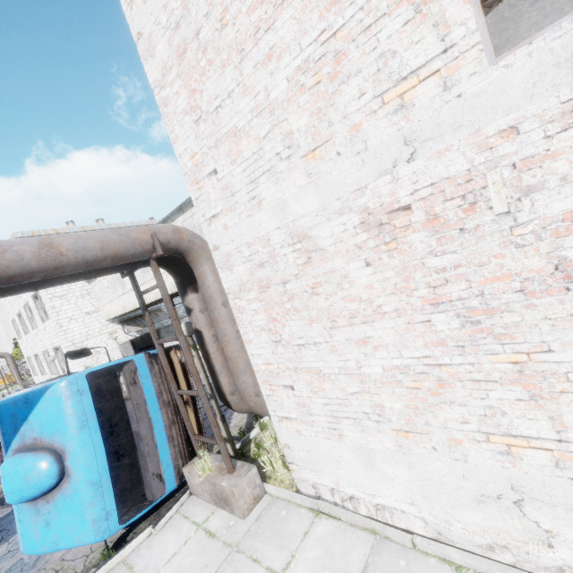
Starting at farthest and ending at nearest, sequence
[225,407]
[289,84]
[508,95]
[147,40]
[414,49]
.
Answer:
[225,407]
[147,40]
[289,84]
[414,49]
[508,95]

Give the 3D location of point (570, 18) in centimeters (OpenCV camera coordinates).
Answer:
(197, -186, 198)

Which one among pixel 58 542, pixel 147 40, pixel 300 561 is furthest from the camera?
pixel 58 542

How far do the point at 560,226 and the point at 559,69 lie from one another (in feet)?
3.57

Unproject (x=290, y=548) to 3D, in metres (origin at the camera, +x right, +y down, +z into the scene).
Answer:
(0.06, 3.80, 4.16)

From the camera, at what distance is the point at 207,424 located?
29.6 ft

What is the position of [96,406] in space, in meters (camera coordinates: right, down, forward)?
(-4.25, 2.69, 6.41)

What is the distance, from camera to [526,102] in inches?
84.0

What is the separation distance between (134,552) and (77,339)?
1787 cm

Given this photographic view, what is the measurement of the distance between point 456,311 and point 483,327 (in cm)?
27

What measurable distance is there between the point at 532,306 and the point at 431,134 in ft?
5.63

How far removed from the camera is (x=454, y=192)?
2551 millimetres

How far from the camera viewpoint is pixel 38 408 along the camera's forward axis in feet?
16.5

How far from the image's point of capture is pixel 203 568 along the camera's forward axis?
14.2 ft

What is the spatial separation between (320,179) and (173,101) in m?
2.91

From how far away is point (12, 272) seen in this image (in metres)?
3.57

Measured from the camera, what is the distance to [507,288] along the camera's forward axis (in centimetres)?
250

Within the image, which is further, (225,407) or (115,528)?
(225,407)

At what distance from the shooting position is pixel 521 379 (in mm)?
2613

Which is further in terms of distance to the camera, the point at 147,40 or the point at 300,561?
the point at 147,40

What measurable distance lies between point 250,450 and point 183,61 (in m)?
7.69

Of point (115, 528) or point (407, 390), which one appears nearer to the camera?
point (407, 390)

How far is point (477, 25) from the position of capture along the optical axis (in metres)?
2.27
